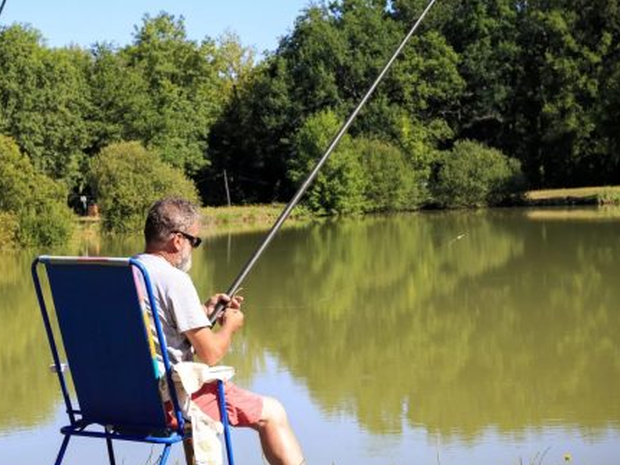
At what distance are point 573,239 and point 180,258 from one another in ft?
66.8

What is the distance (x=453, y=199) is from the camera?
39683 millimetres

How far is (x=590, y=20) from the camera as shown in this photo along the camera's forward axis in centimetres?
4176

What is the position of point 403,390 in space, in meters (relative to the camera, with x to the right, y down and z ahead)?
(0.69, 1.17, 9.10)

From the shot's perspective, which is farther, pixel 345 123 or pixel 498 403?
pixel 498 403

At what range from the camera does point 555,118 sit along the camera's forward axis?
40.9 m

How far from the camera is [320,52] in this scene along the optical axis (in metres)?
43.8

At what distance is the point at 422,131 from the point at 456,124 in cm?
321

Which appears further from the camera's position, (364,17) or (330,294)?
(364,17)

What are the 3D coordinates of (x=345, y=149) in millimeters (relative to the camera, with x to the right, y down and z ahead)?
(1131, -2636, 38454)

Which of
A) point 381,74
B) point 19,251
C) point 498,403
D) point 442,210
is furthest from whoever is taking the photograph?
point 442,210

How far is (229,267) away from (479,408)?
1168 cm

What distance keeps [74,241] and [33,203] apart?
59.2 inches

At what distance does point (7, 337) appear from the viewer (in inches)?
487

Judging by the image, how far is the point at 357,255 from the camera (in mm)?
22517

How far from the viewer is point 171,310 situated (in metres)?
3.83

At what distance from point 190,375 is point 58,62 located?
35.7 meters

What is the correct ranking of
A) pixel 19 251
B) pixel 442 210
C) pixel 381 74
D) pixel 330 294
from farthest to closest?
pixel 442 210
pixel 19 251
pixel 330 294
pixel 381 74

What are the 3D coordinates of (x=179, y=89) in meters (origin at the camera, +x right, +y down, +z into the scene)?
(-4.67, -5.09, 43.04)

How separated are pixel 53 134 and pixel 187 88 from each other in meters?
8.55

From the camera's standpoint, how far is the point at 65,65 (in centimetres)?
3827

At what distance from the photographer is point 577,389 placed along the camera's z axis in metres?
8.99
